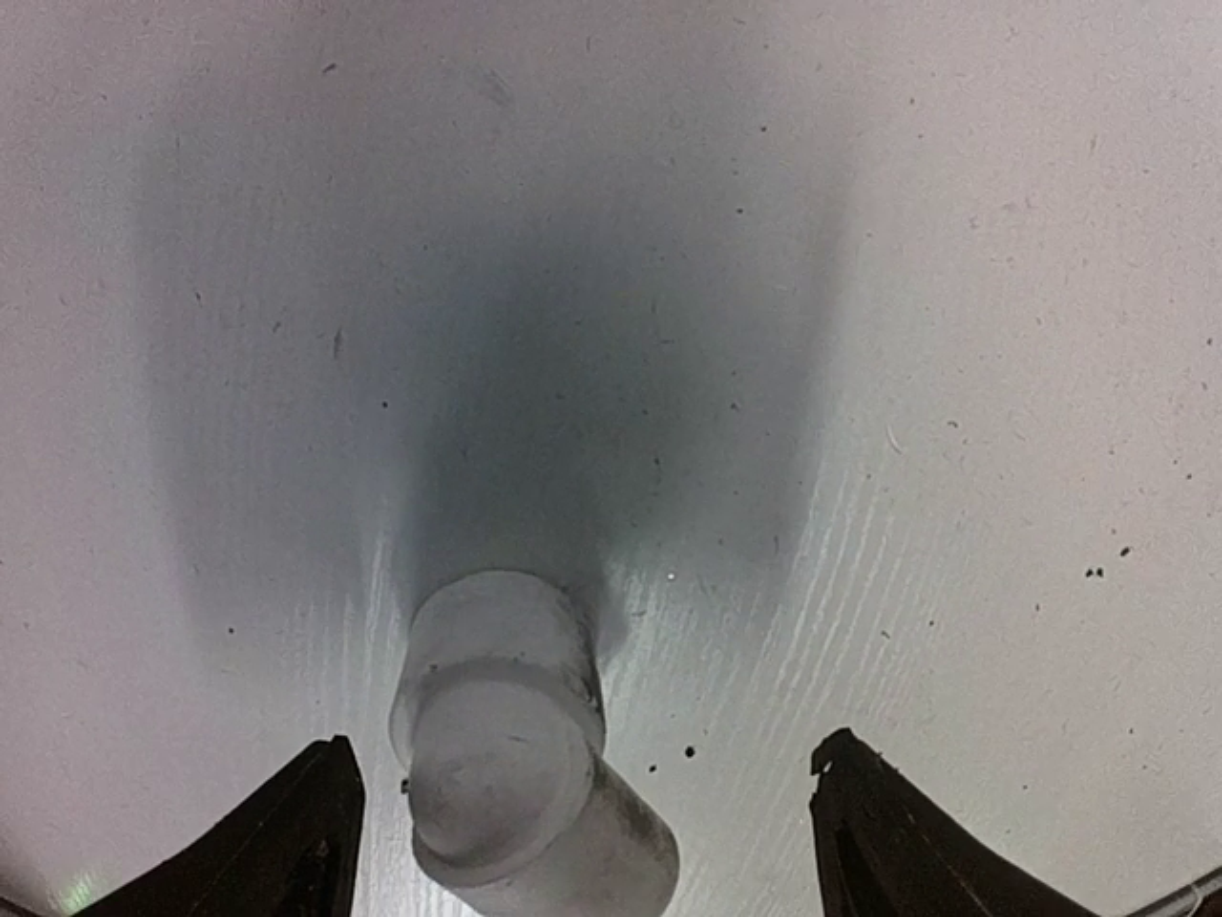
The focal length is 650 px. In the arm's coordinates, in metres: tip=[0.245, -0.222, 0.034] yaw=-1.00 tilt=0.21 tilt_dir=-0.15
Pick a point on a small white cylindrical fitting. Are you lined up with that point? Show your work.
Small white cylindrical fitting: at (512, 749)
Going straight down, the gripper lands at: (597, 776)
Offset right in the image ≈ -0.014 m
Offset up in the image ≈ 0.012 m
Image right, in the arm's axes = (cos(yaw), sin(yaw)) = (cos(-1.00), sin(-1.00)) = (0.540, -0.841)
Image up, in the arm's axes = (-sin(yaw), cos(yaw)) = (0.841, 0.540)
Move = offset right · image right + offset up · image up = -0.014 · (0.540, -0.841) + 0.012 · (0.841, 0.540) = (0.003, 0.018) m
Target = tip + move = (0.245, -0.222) + (0.003, 0.018) = (0.248, -0.204) m
Distance to move = √(0.003² + 0.018²) = 0.018 m
Lined up (within 0.02 m)? 0.018 < 0.02, so yes
